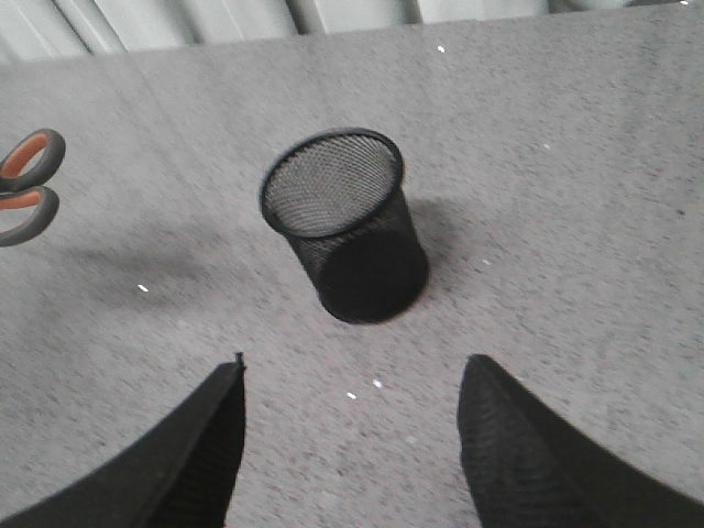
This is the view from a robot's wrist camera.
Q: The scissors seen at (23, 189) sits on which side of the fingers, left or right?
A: Left
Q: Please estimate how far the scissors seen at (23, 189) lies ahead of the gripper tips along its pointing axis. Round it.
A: 0.21 meters
